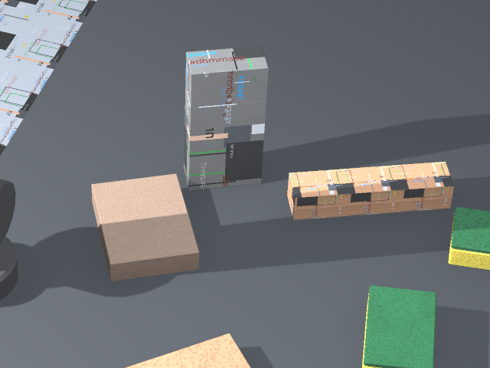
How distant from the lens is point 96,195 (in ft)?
6.352

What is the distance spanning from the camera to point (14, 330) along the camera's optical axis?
182.2 cm

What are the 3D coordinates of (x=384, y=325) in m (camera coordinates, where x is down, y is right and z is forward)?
(0.148, 0.146, 1.798)

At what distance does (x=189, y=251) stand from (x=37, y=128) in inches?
11.59

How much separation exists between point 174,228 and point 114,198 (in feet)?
0.273

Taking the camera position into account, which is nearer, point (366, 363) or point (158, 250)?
point (366, 363)

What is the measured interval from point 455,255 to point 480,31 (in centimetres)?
42.9

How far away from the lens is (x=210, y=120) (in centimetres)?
191.9

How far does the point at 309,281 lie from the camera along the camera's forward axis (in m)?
1.891

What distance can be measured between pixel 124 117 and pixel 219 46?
18.2cm

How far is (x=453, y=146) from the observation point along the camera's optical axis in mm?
2063

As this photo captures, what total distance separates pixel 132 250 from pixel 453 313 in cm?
35.7

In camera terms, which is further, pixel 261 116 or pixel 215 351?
pixel 261 116

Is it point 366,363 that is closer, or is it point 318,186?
point 366,363

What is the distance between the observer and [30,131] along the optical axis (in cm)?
205.1

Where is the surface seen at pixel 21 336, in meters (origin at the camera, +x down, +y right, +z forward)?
(0.162, -0.236, 1.816)

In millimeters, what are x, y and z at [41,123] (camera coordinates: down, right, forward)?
(-72, -244, 2062)

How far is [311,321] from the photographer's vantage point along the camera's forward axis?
1.848m

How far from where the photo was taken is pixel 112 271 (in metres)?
1.868

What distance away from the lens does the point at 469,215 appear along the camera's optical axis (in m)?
1.932

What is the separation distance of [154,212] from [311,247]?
0.595 feet
